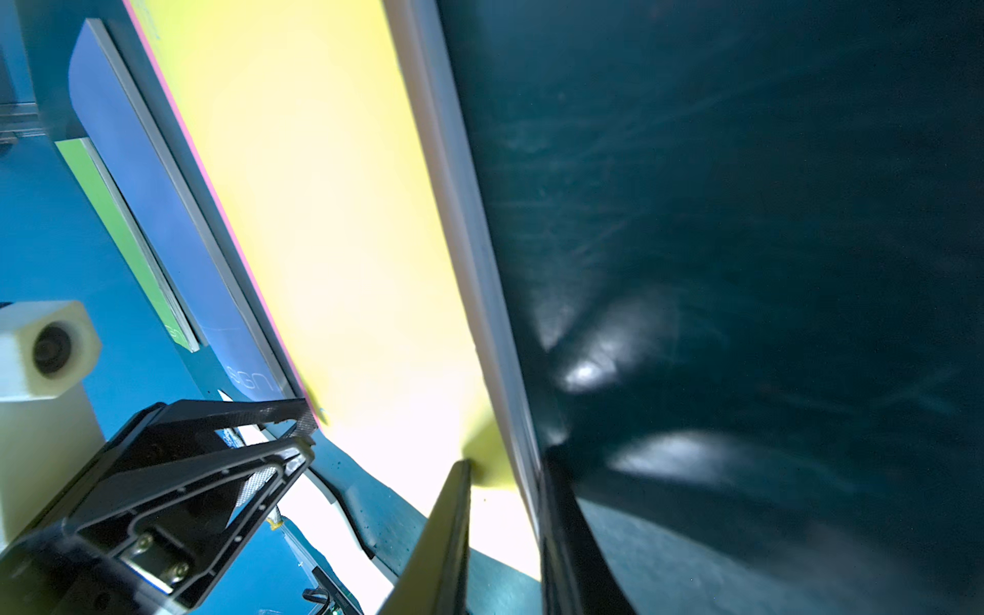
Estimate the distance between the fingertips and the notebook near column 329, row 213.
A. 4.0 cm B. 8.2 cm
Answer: B. 8.2 cm
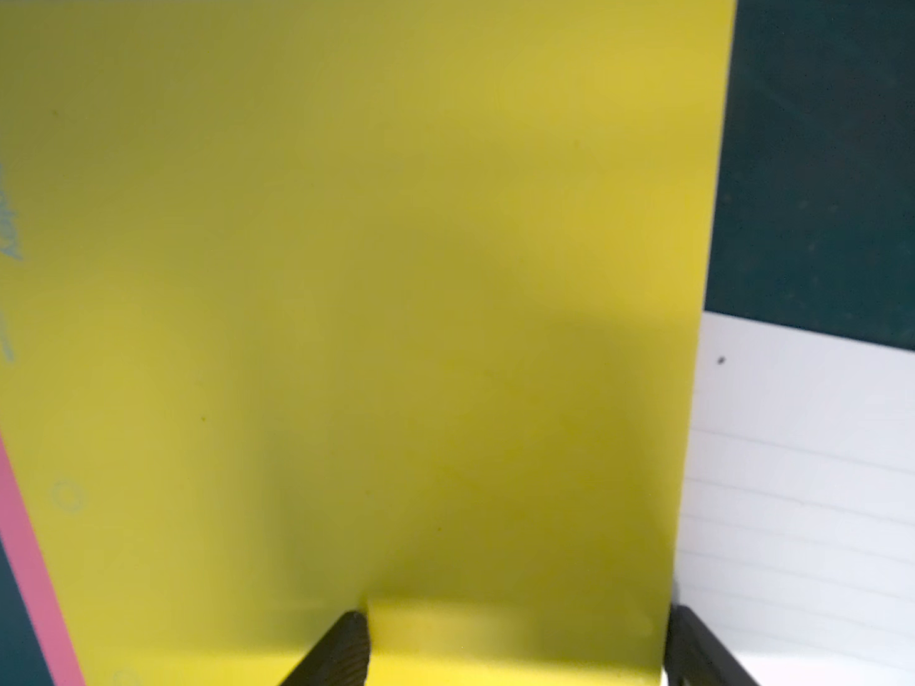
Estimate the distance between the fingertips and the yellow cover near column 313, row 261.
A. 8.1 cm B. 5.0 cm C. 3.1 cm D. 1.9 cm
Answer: A. 8.1 cm
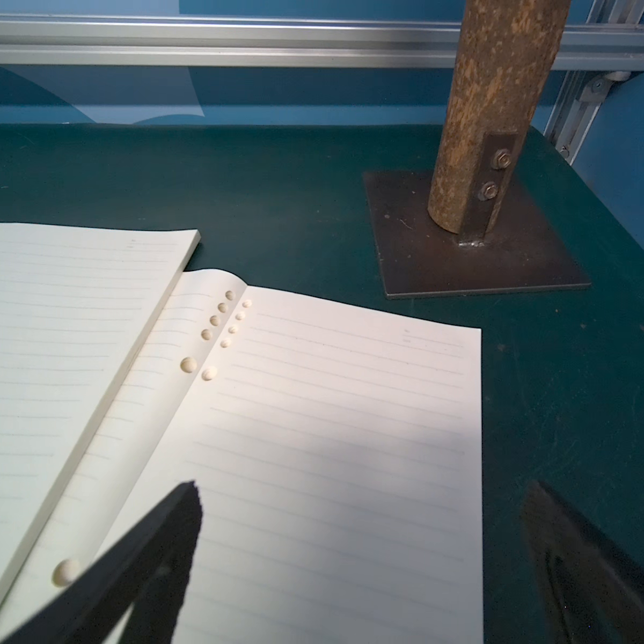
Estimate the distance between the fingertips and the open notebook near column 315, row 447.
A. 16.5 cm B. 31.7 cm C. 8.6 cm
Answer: C. 8.6 cm
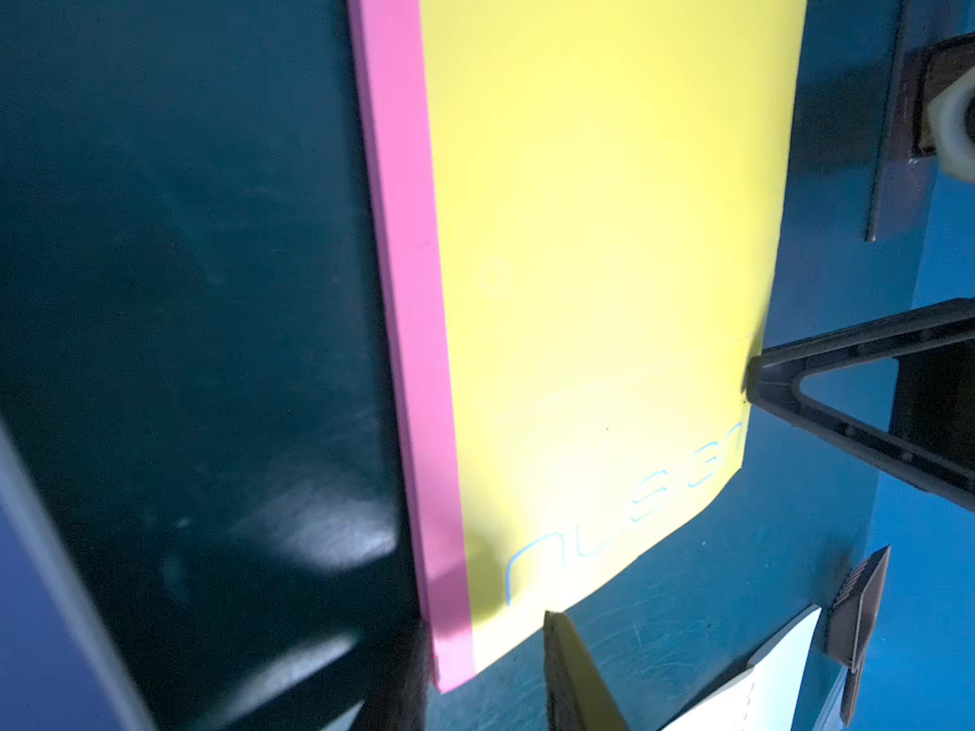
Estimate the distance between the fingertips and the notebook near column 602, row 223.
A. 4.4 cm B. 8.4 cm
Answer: B. 8.4 cm
